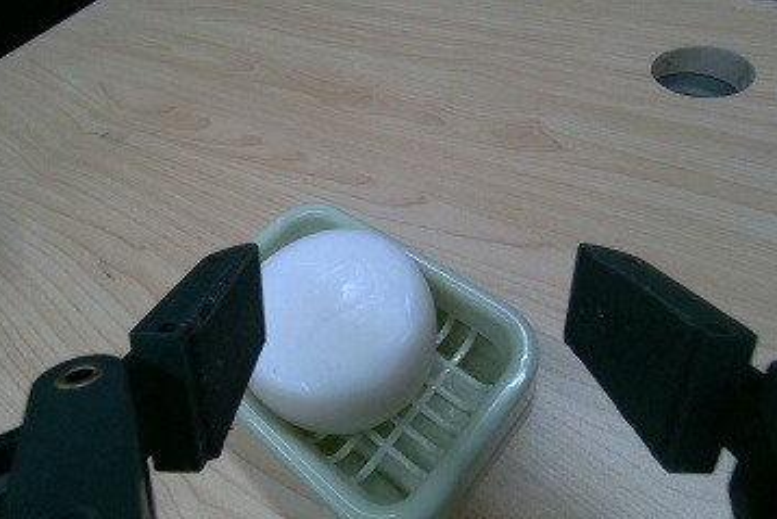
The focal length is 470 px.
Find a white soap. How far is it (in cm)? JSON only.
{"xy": [344, 361], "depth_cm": 13.6}
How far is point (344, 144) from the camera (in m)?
0.276
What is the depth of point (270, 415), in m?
0.150
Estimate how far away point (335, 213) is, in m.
0.198
